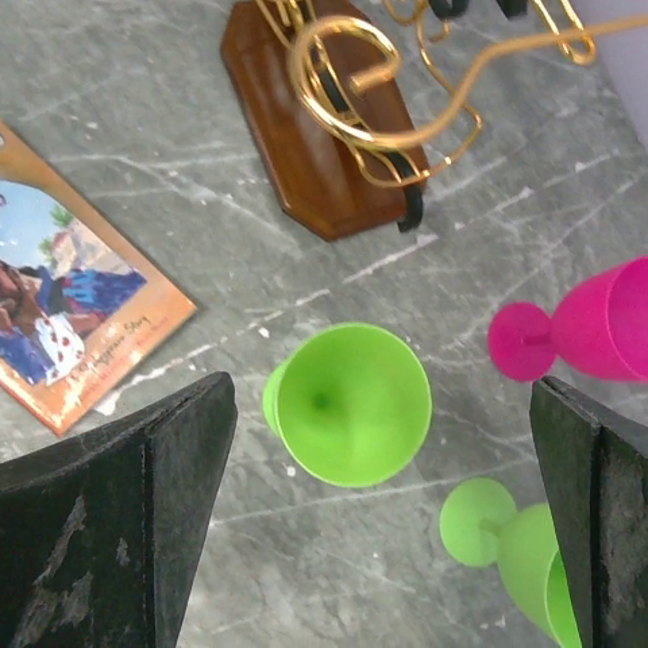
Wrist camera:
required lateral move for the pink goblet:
Right.
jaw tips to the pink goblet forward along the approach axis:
17.0 cm.
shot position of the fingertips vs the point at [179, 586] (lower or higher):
Higher.
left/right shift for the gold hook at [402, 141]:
Right 0.3 cm.
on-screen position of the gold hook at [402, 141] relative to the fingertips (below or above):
Above.
